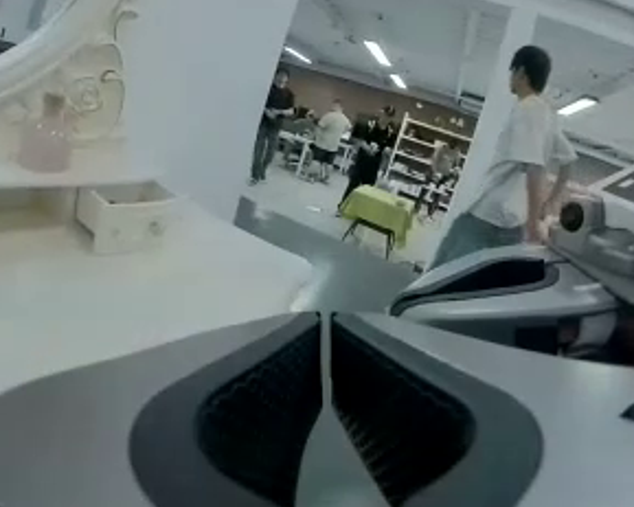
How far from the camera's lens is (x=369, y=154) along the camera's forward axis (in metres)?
4.536

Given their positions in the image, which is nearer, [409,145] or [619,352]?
[619,352]

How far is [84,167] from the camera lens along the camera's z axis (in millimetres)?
447

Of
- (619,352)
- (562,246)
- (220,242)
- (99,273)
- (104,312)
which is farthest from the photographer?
(220,242)

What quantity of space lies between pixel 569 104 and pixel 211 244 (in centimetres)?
494.7

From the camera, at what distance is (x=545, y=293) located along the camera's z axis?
0.468ft

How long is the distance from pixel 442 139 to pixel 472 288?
16.172 feet

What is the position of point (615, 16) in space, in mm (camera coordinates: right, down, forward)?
(2538, -1778, 1652)

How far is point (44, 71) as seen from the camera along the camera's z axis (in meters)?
0.363

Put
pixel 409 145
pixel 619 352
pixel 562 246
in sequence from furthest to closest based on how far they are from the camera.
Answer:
pixel 409 145, pixel 562 246, pixel 619 352

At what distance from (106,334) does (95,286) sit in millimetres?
84

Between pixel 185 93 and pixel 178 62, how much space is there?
79 millimetres

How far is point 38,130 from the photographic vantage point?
1.169ft

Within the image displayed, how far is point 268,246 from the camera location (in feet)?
2.151

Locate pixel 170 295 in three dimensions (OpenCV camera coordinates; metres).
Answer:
(-0.190, 0.060, 0.432)

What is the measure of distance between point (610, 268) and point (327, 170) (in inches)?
208.78

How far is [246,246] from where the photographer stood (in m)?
0.621

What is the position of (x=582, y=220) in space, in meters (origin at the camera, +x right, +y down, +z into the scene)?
(0.147, -0.009, 0.154)

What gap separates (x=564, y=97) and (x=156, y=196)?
505.0cm

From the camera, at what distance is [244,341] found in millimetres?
94

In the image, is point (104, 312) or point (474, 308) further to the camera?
point (104, 312)

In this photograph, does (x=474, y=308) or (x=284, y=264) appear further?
(x=284, y=264)

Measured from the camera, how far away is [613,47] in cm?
192.3
